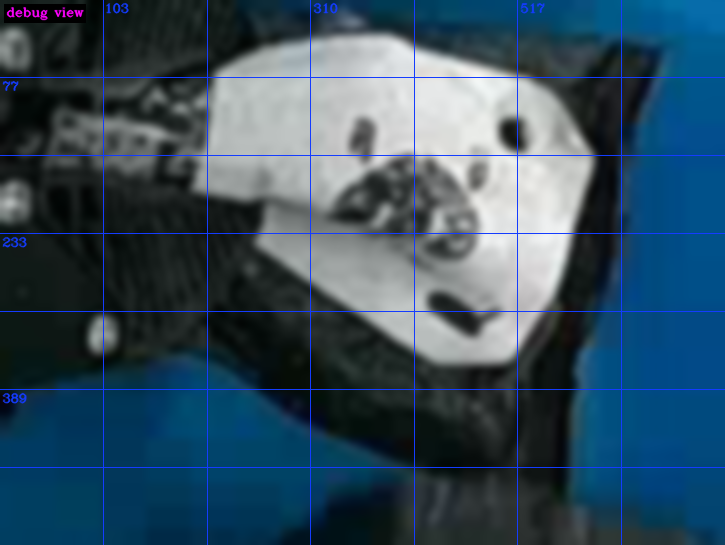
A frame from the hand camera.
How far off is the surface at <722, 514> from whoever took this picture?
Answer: 27.4 centimeters
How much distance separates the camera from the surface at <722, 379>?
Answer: 27.7 centimeters
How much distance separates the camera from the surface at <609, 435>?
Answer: 29.7 centimeters
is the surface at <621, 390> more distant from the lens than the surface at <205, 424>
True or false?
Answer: True
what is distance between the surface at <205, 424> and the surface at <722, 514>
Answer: 11.4 centimeters
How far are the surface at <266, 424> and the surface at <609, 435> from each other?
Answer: 8.5 centimeters
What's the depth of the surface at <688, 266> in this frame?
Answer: 28.6 centimeters
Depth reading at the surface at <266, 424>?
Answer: 26.4 centimeters
